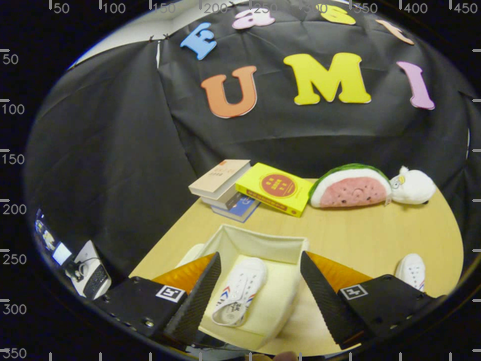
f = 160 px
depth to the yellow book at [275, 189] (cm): 56.0
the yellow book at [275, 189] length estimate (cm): 25.4
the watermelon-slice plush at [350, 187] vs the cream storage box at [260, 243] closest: cream storage box
